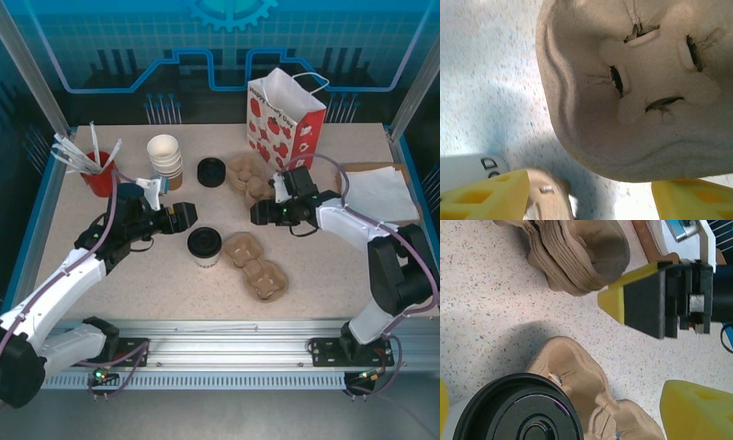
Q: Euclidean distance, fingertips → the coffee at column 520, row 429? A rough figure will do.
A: approx. 9cm
